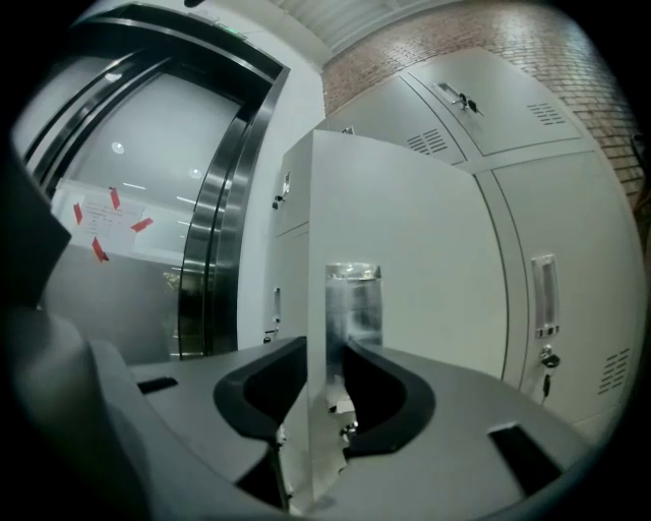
farther from viewpoint the surface at <247, 181> vs the surface at <301, 259>: the surface at <247, 181>
camera range to the surface at <241, 285>: 46.5 centimetres
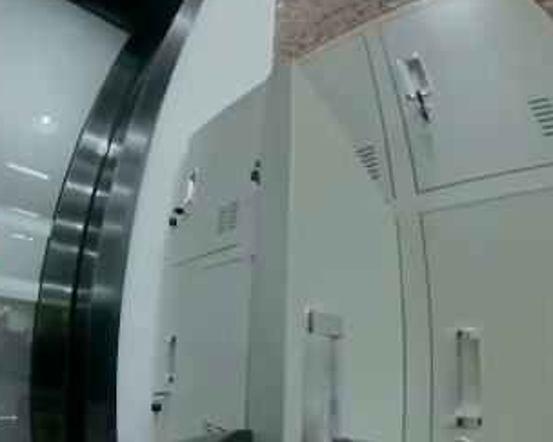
farther from viewpoint the surface at <237, 146> vs the surface at <452, 359>: the surface at <237, 146>
camera range to the surface at <532, 242>: 22.9 centimetres
